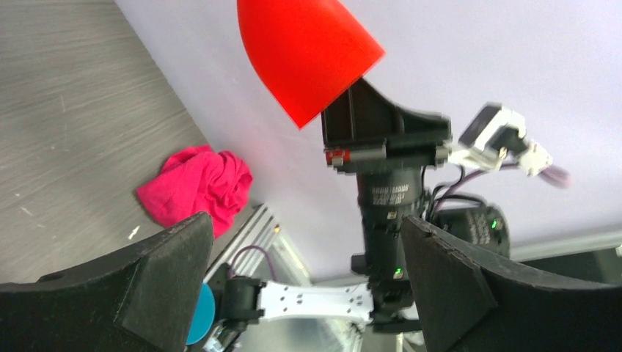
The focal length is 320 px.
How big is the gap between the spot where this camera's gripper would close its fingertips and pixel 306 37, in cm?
11.5

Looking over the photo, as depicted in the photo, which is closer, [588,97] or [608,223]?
[588,97]

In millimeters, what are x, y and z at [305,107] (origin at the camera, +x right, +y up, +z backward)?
(-3, 47, -211)

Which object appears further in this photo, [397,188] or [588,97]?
[588,97]

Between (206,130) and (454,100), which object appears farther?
(206,130)

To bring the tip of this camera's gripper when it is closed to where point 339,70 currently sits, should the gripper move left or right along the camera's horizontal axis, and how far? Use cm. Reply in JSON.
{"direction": "right", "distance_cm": 2.0}

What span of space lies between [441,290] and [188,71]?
749 mm

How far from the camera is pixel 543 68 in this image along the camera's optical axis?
51.8 cm

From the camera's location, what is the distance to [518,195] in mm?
632

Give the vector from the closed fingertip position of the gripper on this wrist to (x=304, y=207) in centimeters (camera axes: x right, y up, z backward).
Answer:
(-1.3, -5.9, -66.8)

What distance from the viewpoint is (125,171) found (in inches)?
22.46

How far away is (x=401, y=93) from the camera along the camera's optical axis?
0.602 meters

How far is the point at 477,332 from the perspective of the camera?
0.080 m

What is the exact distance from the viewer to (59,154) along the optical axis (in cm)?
48.8

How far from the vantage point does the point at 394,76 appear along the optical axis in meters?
0.591

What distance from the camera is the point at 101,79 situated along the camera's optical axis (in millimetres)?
584

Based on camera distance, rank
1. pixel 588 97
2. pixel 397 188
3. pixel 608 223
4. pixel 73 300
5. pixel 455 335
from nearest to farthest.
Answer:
pixel 73 300 → pixel 455 335 → pixel 397 188 → pixel 588 97 → pixel 608 223

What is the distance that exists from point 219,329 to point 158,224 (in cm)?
23.3

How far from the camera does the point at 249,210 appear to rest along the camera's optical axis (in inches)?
32.05

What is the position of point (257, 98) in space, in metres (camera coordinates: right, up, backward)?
(-0.117, 0.176, -0.702)

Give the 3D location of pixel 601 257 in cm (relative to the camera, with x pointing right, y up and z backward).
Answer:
(58.0, -15.7, -62.4)

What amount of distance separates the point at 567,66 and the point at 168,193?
0.712 m

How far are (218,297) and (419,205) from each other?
451 millimetres

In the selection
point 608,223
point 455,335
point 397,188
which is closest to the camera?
point 455,335

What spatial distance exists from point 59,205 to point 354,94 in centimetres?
47.5

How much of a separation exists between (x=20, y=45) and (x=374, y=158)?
0.590 m

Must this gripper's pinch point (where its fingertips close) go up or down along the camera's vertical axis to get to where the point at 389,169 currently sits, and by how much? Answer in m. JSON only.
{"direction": "up", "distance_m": 0.024}
